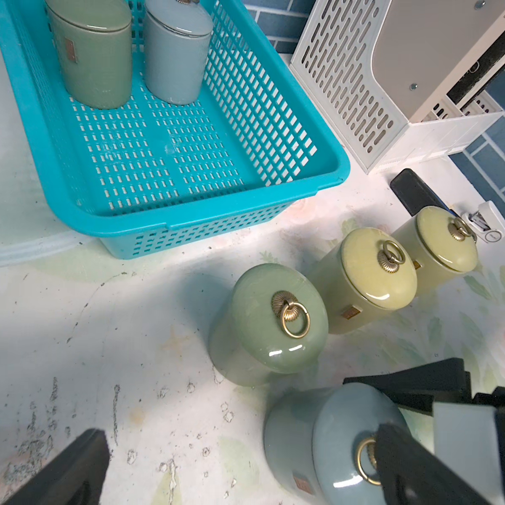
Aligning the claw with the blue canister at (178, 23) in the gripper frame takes 70 mm left and 176 mm up.
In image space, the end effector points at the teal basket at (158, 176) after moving up.
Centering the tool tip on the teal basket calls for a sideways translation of 98 mm left.
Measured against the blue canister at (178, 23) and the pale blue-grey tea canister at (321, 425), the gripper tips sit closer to the pale blue-grey tea canister.
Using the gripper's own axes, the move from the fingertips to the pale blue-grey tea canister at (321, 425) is 52 mm right, 77 mm down and 57 mm forward.
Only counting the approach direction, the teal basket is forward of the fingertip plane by 284 mm.
